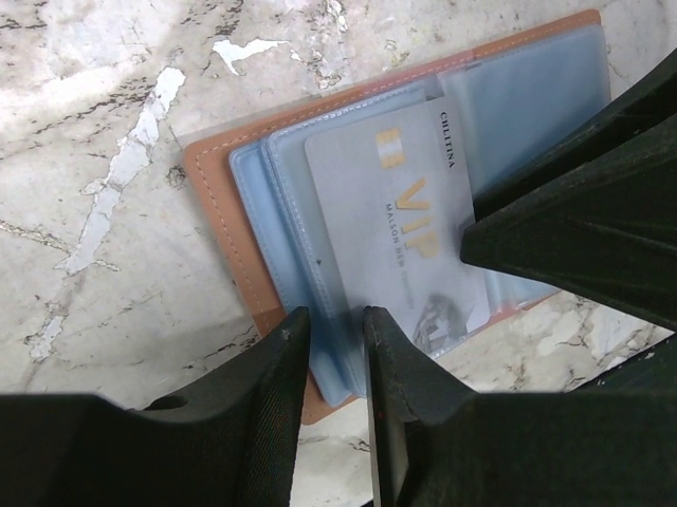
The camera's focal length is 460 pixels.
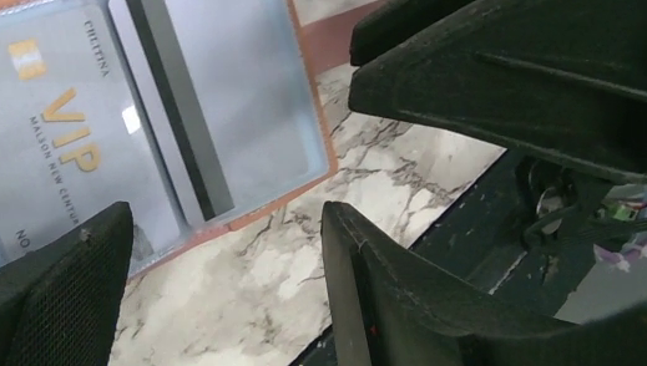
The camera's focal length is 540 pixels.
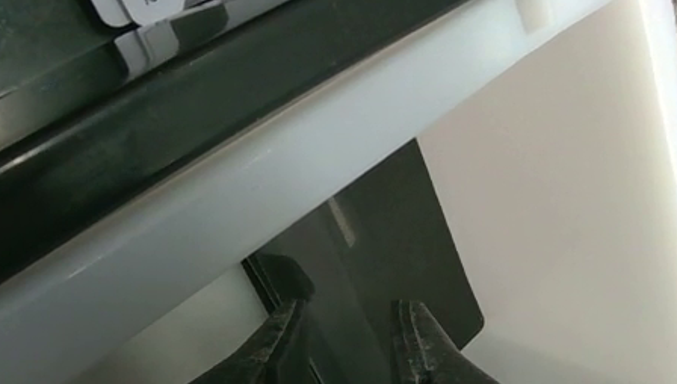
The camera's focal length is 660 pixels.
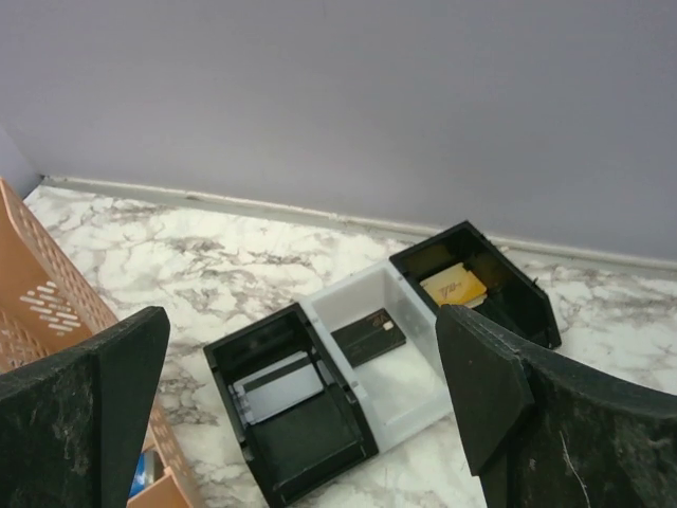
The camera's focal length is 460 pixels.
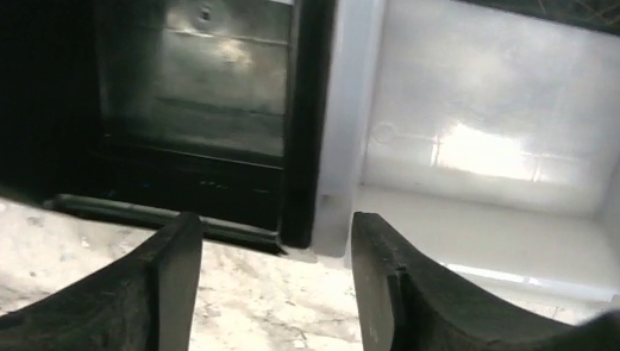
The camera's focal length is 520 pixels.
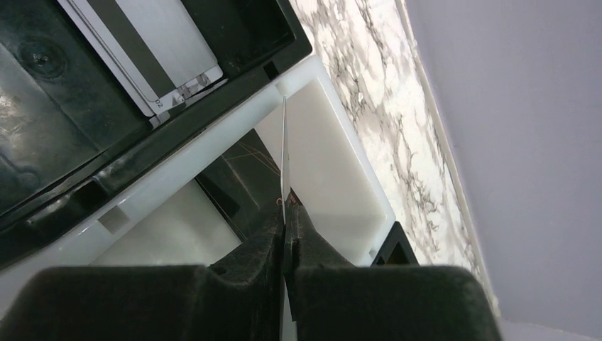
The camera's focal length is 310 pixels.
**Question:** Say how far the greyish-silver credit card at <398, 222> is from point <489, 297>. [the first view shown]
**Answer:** They're about 2 inches apart.

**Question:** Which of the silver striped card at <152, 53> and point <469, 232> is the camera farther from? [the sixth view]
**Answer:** Point <469, 232> is the more distant one.

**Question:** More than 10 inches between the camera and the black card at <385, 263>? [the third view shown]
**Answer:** no

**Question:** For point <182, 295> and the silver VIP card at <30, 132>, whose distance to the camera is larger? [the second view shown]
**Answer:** Point <182, 295> is farther.

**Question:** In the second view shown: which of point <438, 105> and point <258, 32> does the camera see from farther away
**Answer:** That's point <258, 32>.

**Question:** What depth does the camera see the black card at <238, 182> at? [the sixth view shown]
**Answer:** The depth is 8 inches.

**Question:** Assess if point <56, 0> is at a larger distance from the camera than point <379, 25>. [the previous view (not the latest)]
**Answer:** yes

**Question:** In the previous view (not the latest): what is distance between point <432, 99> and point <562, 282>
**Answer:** 3 inches

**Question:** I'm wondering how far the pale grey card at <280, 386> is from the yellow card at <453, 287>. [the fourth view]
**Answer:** Around 10 inches, point to point.

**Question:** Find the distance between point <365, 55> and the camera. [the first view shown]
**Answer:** Close to 6 inches.

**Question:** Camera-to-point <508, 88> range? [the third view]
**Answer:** 5 inches, roughly.

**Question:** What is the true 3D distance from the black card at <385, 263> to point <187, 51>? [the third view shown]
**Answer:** That's roughly 4 inches.

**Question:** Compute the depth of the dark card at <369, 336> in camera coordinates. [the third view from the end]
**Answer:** The camera is 23 inches from the dark card at <369, 336>.

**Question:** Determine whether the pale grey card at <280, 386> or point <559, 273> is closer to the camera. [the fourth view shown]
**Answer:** The pale grey card at <280, 386> is closer.

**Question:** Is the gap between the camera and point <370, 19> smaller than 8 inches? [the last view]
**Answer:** no

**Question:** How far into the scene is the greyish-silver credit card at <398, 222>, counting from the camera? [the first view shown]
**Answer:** About 6 inches from the camera.

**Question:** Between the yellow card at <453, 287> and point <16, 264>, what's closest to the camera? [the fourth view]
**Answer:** It's point <16, 264>.

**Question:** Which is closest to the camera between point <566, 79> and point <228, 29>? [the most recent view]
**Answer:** Point <228, 29>, I think.

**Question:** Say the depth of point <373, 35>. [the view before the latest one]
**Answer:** Its depth is about 5 inches.

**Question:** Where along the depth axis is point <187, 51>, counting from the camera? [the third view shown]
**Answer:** 3 inches from the camera.

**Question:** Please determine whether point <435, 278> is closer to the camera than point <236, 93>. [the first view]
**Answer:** no

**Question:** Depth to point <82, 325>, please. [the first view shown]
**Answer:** The camera is 5 inches from point <82, 325>.

